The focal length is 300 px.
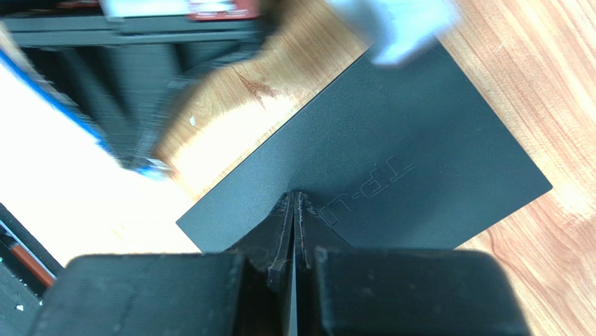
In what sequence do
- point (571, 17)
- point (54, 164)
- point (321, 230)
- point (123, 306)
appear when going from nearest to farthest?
point (123, 306), point (321, 230), point (571, 17), point (54, 164)

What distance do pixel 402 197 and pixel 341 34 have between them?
88 millimetres

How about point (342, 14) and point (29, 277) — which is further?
point (29, 277)

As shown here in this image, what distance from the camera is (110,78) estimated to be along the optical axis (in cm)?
13.3

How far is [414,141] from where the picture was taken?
142 millimetres

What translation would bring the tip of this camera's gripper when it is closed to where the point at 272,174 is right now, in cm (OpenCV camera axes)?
(-1.0, -1.3, 0.3)

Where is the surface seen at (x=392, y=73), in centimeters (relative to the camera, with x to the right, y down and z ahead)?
(4.4, -4.1, 13.5)

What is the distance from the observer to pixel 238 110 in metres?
0.17

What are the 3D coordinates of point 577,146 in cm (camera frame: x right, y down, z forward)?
(14.0, -0.9, 14.8)

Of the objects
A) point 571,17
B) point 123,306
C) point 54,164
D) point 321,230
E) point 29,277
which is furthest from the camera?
point 29,277

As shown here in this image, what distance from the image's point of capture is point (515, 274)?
169 mm

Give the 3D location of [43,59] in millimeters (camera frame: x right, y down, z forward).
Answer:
(-103, -43, 122)

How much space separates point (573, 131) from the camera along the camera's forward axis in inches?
5.76

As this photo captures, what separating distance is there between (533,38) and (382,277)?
0.17 metres

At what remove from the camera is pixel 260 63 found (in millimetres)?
163

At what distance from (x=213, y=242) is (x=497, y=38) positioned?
0.585 ft

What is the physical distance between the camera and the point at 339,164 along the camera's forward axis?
147mm

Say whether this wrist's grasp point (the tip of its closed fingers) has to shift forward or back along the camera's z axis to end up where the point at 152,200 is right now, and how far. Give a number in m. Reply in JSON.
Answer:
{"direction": "forward", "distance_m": 0.047}

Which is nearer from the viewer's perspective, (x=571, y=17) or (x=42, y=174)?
(x=571, y=17)

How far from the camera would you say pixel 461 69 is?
14.8cm

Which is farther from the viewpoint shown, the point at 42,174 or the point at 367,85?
the point at 42,174

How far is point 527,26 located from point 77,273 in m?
0.19

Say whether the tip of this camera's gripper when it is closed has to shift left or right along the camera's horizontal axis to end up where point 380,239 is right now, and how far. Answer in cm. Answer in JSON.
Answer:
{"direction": "right", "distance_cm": 4.5}

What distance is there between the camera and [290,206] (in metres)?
0.13

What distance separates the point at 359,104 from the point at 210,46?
7.0 cm

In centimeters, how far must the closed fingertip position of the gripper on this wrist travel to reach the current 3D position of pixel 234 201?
3.2

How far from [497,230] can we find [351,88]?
0.374 feet
